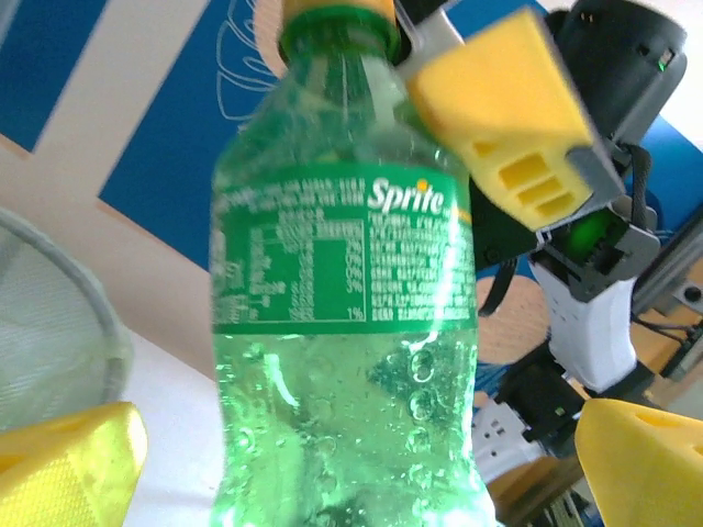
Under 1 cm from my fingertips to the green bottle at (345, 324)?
No.
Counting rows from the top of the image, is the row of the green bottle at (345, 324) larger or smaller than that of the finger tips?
Smaller.
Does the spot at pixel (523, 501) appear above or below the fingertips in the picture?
Below.
